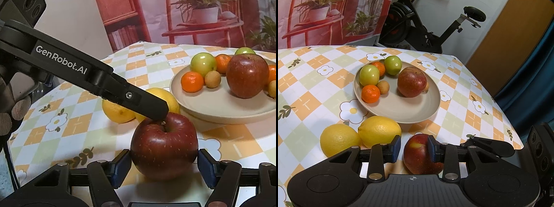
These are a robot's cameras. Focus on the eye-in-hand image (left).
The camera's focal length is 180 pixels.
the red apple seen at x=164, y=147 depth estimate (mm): 125
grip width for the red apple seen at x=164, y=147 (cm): 5.2
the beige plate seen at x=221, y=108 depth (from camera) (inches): 9.6
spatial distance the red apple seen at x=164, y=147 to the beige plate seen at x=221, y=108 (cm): 14.6
